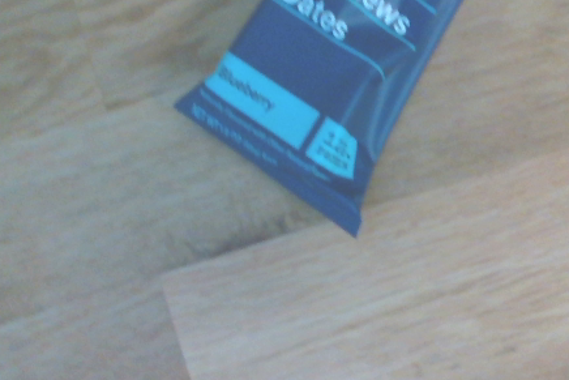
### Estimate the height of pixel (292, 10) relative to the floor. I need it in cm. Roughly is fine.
2 cm

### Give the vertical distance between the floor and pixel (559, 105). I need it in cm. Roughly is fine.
0 cm

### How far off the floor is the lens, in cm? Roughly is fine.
23 cm

